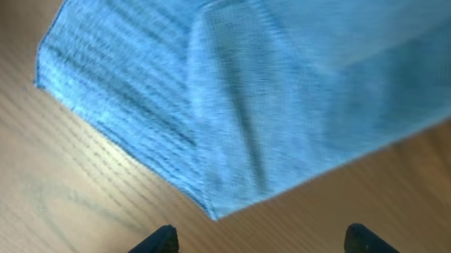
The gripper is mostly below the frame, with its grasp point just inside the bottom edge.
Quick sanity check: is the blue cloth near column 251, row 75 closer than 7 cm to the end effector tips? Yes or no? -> No.
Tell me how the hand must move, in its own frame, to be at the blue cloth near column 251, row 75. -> Left by 0.4 cm, up by 3.3 cm and forward by 9.6 cm.
